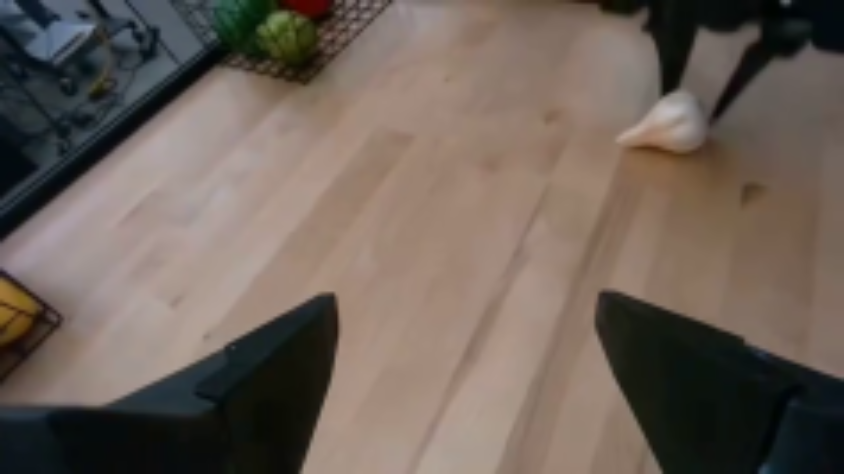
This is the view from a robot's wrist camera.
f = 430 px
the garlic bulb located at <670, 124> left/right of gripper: right
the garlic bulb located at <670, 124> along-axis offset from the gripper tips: 0.253 m
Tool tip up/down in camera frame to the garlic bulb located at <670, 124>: up
